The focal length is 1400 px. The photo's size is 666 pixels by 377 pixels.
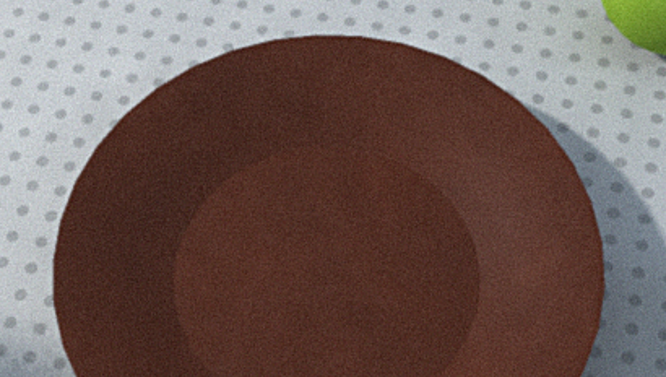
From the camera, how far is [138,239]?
23.87 inches

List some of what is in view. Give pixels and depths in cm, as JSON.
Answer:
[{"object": "plate", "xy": [328, 278], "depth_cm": 60.2}]

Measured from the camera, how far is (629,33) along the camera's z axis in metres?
0.643

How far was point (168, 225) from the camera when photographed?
61.4 centimetres

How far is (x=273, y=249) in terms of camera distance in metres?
0.610

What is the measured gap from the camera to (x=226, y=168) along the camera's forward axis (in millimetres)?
630

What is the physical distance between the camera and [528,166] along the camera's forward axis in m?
0.614

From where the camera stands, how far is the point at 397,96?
2.095ft
